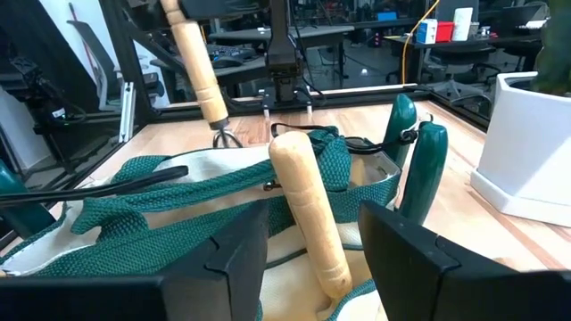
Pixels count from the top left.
- lateral correction for the dark green-handled pruning shears at (419, 160): right 0.050 meters
- sideways and up-down end effector shift to the mini rake at (202, 66): left 0.068 meters, up 0.048 meters
- the mini rake at (202, 66) depth along approach from the gripper tips: 0.099 meters
- vertical aim offset for the dark green-handled pruning shears at (419, 160), gripper frame: up 0.008 meters
- TCP to the dark green-handled pruning shears at (419, 160) along tool axis: 0.032 meters
